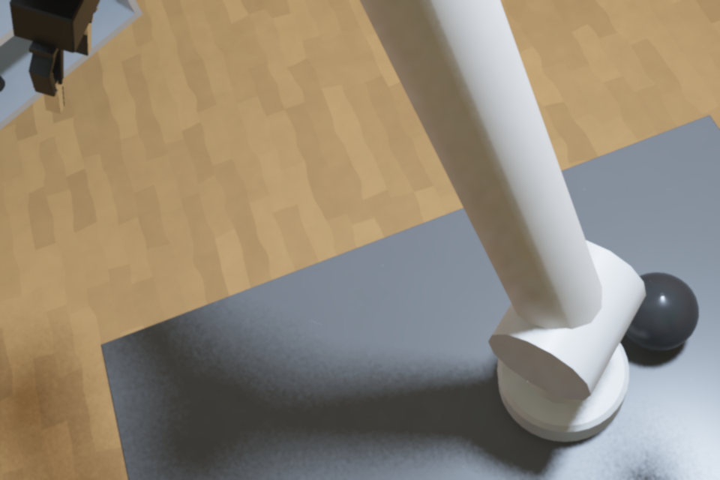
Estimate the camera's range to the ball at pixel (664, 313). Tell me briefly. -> Approximately 75.0 cm.
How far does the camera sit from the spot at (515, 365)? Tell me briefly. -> Depth: 69.3 cm.
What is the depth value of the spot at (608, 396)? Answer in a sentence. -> It's about 75.4 cm away.
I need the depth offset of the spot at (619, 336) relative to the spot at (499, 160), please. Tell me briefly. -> Close to 15.9 cm.
